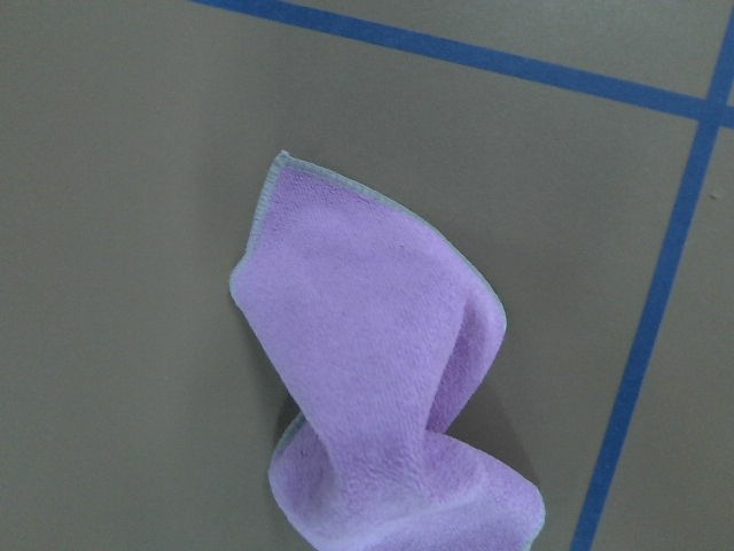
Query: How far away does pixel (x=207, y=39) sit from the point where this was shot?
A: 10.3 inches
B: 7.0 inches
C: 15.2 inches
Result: A
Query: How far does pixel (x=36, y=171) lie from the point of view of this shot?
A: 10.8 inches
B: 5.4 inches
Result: A
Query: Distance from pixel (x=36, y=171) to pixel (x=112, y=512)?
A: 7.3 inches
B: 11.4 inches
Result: A
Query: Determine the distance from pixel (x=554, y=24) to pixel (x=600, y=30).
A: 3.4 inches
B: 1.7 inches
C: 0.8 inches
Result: C
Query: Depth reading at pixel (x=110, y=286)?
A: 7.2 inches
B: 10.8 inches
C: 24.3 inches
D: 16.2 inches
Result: B
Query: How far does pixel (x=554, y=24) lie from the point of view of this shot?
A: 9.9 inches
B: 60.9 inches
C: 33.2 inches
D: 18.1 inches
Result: A
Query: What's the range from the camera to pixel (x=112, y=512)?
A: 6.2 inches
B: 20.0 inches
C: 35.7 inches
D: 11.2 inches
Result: D
